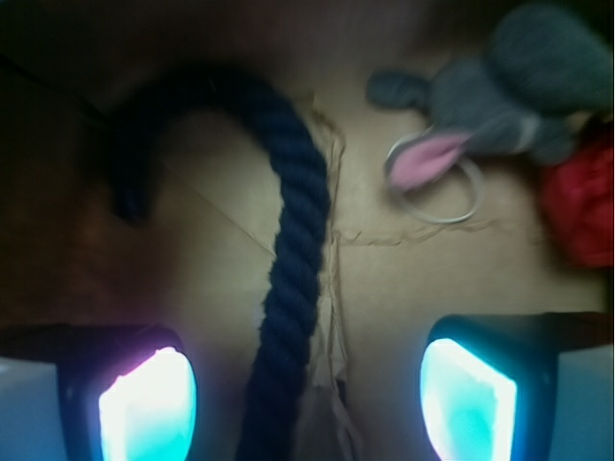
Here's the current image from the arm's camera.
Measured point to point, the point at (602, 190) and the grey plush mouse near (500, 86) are 42 millimetres apart.
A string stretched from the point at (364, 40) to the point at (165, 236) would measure 114 millimetres.
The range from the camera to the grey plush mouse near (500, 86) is 93 millimetres.
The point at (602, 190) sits 80 millimetres from the camera.
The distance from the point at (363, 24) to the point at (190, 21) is 65 millimetres.
